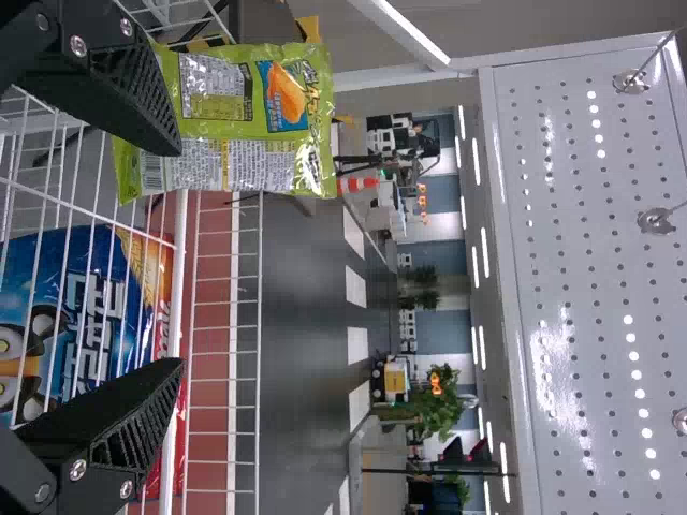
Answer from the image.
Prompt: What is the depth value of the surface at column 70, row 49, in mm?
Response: about 98 millimeters

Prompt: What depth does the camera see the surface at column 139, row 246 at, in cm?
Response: about 44.0 centimeters

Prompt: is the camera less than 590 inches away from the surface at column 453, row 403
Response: yes

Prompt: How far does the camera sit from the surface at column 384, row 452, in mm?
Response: about 6081 millimeters

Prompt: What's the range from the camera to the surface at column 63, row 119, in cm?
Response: about 53.7 centimeters

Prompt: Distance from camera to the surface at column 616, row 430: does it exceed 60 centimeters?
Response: no

